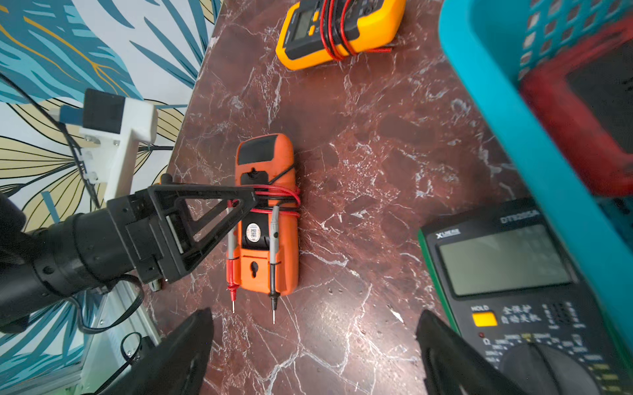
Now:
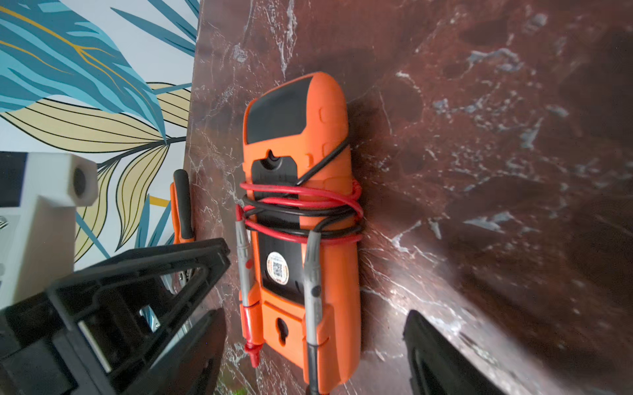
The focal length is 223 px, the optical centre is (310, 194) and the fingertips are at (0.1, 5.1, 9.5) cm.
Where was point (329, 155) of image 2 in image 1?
[284, 171]
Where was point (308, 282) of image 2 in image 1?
[272, 230]
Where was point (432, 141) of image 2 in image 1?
[341, 177]
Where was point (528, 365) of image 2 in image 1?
[369, 273]
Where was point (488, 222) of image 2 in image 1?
[358, 214]
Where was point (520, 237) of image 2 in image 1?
[368, 220]
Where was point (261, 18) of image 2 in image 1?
[257, 87]
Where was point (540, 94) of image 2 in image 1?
[376, 165]
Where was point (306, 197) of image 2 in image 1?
[272, 190]
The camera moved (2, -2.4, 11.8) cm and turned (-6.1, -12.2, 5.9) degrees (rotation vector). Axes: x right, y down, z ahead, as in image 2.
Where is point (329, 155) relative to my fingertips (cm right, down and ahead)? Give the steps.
Match in image 1: (284, 171)
Lens distortion: small, but non-square pixels can throw off triangulation
Estimated depth ≈ 11.6 cm
Right of the camera = (x - centre x) * depth / focal length = (329 - 310) * 11.6 / 223 = 1.0 cm
Down from the camera = (y - centre y) * depth / focal length = (155 - 194) * 11.6 / 223 = -2.0 cm
Offset = (right, down, depth) - fingertips = (1.0, -2.0, 11.6) - (0.1, 5.1, 9.5) = (0.9, -7.1, 2.1) cm
Between the fingers? no
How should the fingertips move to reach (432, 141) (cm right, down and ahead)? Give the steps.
Match in image 1: (341, 177)
Lens distortion: small
Without the rotation = (341, 177) rotated by (6.1, 12.2, -5.9) degrees = (389, 145)
Shift in x = 389 - 432 = -43 px
Pixels from centre = 389 - 310 = 79 px
Depth = (focal length * move right - pixels from centre * move ahead) / shift = (223 * 2 - 79 * 11.8) / (-43) = (446 - 932.2) / (-43) = -486.2 / (-43) = 11.3 cm
Right of the camera ≈ 6.2 cm
Down from the camera ≈ -2.5 cm
Offset = (right, down, depth) - fingertips = (6.2, -2.5, 11.3) - (0.1, 5.1, 9.5) = (6.1, -7.6, 1.8) cm
Between the fingers? no
